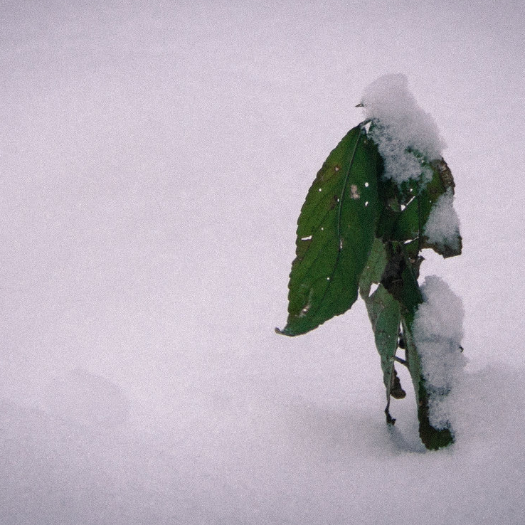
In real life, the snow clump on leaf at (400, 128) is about 4 cm long.
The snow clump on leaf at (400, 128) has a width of 2 cm.
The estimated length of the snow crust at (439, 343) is 6 cm.
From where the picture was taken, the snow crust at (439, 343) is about 27 cm away.
